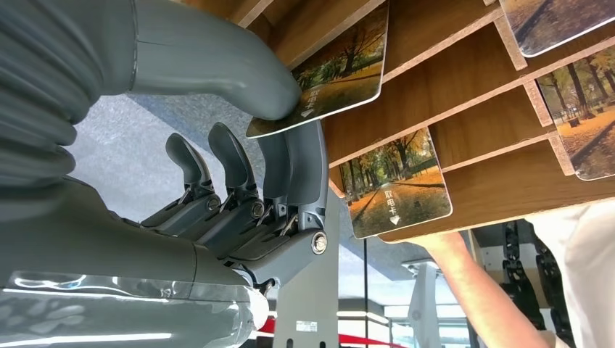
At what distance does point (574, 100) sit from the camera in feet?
0.31

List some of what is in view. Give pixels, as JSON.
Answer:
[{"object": "rack", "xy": [463, 86]}, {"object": "card", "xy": [327, 72]}]
